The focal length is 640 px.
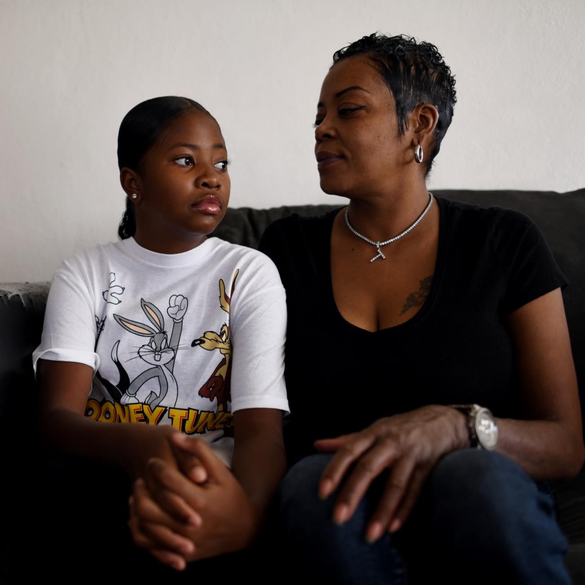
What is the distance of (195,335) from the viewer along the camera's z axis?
1.11 meters

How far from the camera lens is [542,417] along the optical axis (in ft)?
3.46

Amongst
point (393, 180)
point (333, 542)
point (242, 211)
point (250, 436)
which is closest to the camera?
point (333, 542)

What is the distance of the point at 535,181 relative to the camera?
180cm

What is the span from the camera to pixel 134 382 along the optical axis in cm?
109

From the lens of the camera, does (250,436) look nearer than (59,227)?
Yes

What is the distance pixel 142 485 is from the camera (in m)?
0.80

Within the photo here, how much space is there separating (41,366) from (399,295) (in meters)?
0.63

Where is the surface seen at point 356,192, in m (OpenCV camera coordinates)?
(0.12, -0.19, 1.18)

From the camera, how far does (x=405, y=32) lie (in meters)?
1.78

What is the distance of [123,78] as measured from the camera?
175cm

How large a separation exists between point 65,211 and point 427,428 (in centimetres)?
131

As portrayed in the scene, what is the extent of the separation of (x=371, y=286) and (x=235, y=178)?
2.48 ft

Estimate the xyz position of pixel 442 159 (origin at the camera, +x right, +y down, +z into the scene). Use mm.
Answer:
(424, -377, 1806)

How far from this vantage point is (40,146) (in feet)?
5.78

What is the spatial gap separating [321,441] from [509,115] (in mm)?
1286

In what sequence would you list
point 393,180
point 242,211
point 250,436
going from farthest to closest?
1. point 242,211
2. point 393,180
3. point 250,436

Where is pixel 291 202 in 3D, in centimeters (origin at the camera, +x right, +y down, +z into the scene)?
(0, -25, 180)

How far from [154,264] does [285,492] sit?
51 centimetres

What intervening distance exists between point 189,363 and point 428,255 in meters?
0.48

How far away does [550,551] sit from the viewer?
0.71 meters

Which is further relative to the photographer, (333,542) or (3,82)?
(3,82)

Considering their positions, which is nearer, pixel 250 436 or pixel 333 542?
pixel 333 542
